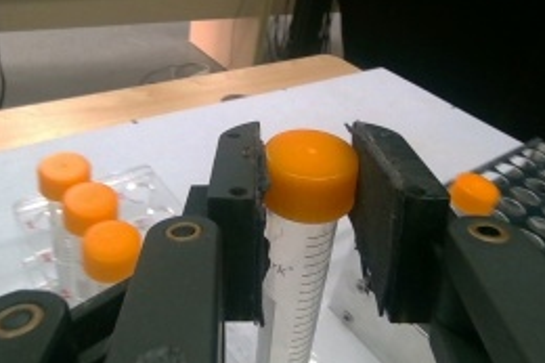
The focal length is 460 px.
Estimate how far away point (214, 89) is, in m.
0.579
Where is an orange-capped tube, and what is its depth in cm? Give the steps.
Position in the image: (474, 191)
Opposite edges: (451, 184), (496, 207)
Size in the image = √((496 − 451)² + (207 − 184)²) = 51 px
True size ≈ 2.3 cm
Distance = focal length × true size / size in the image = 460 × 2.3 / 51 = 20.7 cm
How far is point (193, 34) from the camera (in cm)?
239.1
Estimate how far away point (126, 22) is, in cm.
161.4
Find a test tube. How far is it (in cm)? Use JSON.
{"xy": [311, 158], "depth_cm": 8.7}
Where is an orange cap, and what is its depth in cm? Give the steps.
Position in the image: (63, 168)
Opposite edges: (38, 177), (89, 177)
Size in the image = 89 − 38 = 51 px
True size ≈ 1.9 cm
Distance = focal length × true size / size in the image = 460 × 1.9 / 51 = 17.1 cm
